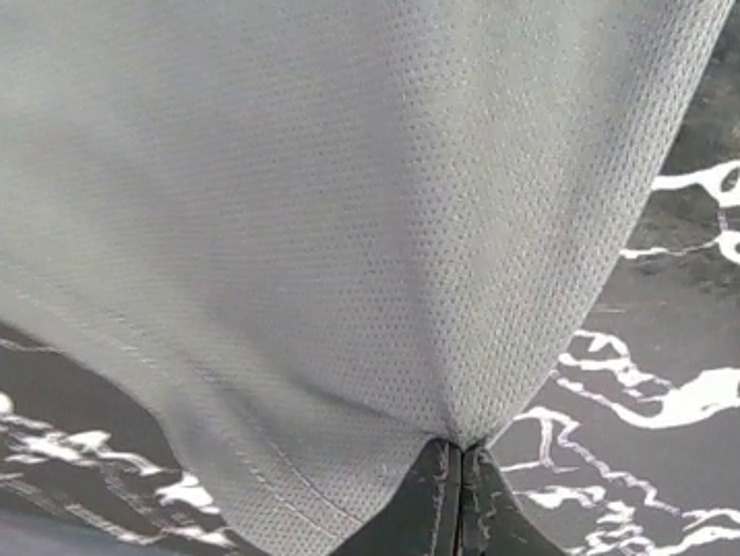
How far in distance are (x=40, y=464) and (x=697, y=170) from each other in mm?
206

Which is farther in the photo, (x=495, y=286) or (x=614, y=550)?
(x=614, y=550)

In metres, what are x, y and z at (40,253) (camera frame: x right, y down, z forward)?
(-0.080, -0.005, 0.210)

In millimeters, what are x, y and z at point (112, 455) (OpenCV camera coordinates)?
(-76, 53, 247)

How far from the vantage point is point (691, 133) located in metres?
0.175

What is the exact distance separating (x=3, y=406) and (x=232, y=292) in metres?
0.093

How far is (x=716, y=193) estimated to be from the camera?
0.181 meters

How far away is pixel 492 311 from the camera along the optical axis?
0.143 m

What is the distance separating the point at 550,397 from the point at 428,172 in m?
0.096

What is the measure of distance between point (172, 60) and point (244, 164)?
2.5cm

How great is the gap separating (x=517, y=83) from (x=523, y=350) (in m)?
0.048

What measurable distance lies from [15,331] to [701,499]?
20.1 centimetres

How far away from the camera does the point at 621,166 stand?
141 mm

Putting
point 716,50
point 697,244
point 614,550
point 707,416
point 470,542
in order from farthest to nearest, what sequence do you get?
point 614,550 > point 707,416 > point 697,244 > point 716,50 > point 470,542

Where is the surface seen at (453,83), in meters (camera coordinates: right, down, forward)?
(0.015, -0.034, 0.147)

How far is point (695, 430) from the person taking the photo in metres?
0.216

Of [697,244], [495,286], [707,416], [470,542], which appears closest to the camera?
[470,542]

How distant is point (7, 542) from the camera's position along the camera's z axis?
0.896ft

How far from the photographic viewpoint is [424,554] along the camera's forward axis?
0.290ft

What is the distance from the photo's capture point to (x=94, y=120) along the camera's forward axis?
0.627 feet

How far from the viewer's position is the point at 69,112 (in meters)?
0.191

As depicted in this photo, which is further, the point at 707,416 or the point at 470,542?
the point at 707,416

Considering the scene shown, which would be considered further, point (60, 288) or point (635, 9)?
point (60, 288)
